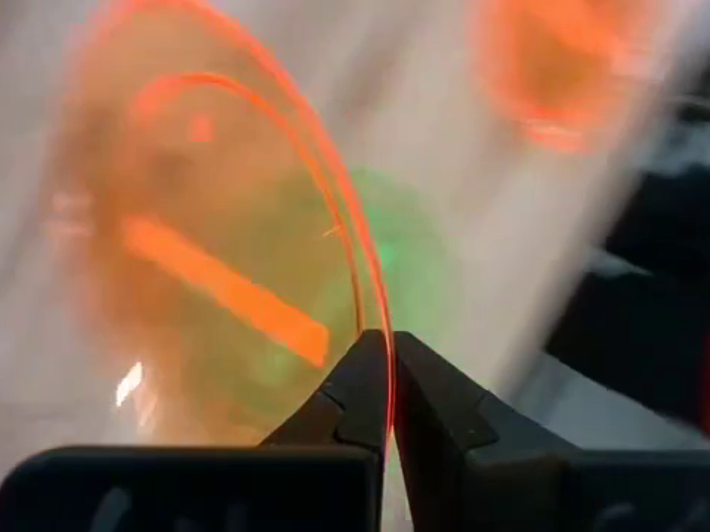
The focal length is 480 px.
Going straight from the spot at <385, 243> to the orange plate at <215, 281> covers 4.0 inches.
The orange plate at <215, 281> is at a depth of 9.3 inches.
The spot at <354, 272> appears at a camera distance of 10.9 inches.
The distance from the camera to the spot at <459, 268> is 12.6 inches.
The estimated distance from the spot at <663, 56> to the spot at <354, 272> is 12.0 inches.
